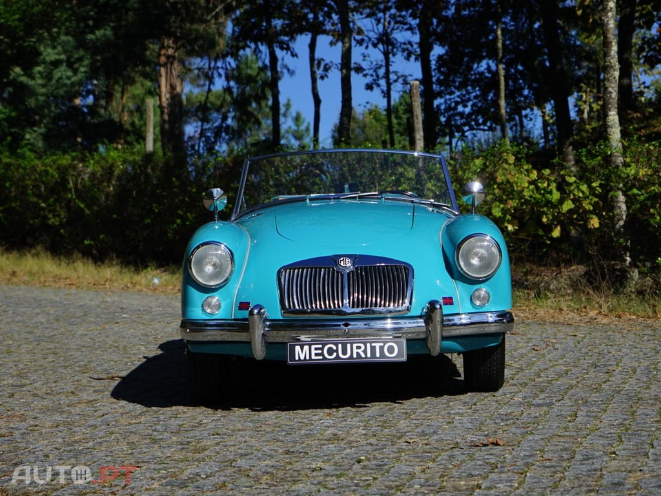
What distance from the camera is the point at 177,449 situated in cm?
429

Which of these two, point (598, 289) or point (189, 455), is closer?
point (189, 455)

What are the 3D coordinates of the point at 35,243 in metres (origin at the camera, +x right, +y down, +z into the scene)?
(-5.62, -0.08, 16.83)

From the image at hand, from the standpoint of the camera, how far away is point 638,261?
984 centimetres

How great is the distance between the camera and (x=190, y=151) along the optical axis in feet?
49.8

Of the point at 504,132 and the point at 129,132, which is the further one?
the point at 129,132

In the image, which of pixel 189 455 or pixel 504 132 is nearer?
pixel 189 455

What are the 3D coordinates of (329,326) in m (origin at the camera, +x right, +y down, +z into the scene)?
(-0.01, 0.44, 4.92)

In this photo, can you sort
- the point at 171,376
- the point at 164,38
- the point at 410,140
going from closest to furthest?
the point at 171,376 → the point at 410,140 → the point at 164,38

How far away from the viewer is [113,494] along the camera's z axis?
3.58 meters

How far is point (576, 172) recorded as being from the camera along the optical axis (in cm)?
1018

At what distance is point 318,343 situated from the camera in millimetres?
4922

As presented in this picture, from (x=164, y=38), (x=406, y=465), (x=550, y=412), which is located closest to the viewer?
(x=406, y=465)

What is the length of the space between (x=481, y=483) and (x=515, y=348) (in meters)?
3.93

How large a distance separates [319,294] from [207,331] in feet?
2.22

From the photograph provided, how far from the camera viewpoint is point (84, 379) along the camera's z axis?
6438mm

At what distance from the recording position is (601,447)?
4090 mm

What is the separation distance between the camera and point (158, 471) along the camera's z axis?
3.89 meters

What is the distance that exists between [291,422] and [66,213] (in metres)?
12.1

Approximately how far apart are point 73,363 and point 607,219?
19.6 feet

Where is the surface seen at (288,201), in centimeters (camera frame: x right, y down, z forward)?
(-31, -35, 652)

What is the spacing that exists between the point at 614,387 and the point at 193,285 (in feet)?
8.89

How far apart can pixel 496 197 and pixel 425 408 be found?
565cm
